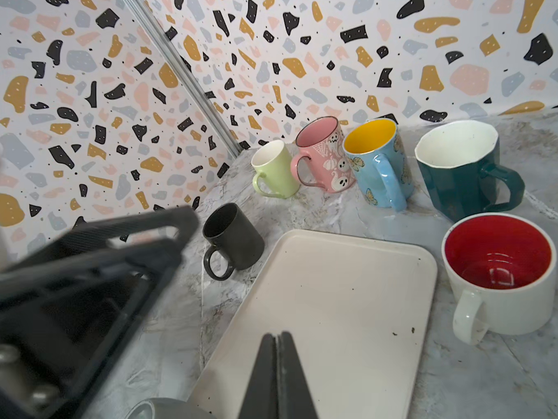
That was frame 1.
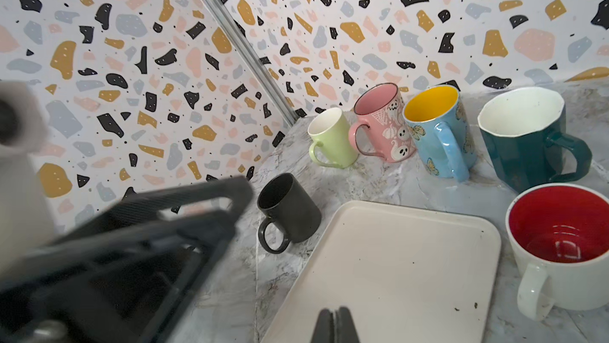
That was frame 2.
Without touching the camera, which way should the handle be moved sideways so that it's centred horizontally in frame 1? left
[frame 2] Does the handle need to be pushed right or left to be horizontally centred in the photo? left
